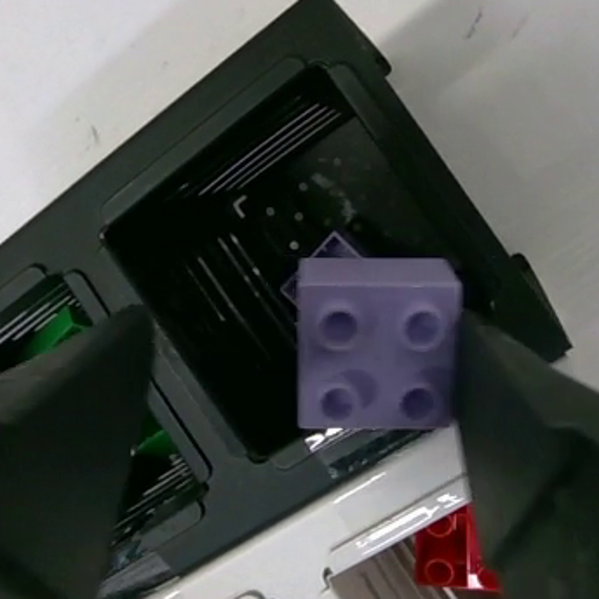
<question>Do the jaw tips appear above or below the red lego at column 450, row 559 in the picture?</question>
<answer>above</answer>
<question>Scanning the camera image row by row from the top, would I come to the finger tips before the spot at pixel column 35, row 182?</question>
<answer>no</answer>
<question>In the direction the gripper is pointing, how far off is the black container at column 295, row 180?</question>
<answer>roughly 11.6 cm</answer>
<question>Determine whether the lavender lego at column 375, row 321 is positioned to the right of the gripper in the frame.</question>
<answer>yes</answer>
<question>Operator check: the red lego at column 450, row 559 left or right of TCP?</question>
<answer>right</answer>
